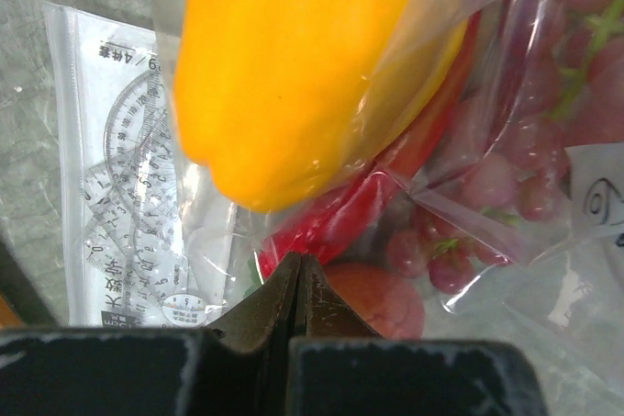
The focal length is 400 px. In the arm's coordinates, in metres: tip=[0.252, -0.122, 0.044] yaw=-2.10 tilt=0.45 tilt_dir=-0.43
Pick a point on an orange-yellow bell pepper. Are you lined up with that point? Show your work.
Orange-yellow bell pepper: at (307, 80)
Spot straight below the gripper: (305, 245)
Offset right in the image ≈ 0.005 m
Offset up in the image ≈ 0.068 m
Image right, in the arm's axes = (cos(yaw), sin(yaw)) = (cos(-2.10), sin(-2.10)) = (-0.505, -0.863)
Image up, in the arm's axes = (-sin(yaw), cos(yaw)) = (0.863, -0.505)
Move = offset right × image right + offset up × image up = 0.005 × (-0.505, -0.863) + 0.068 × (0.863, -0.505) = (0.056, -0.039) m
Goal = tip + move = (0.252, -0.122) + (0.056, -0.039) = (0.308, -0.161) m
Length of the move = √(0.056² + (-0.039)²) = 0.068 m
Lined up (within 0.02 m)? 0.068 ≥ 0.02, so no
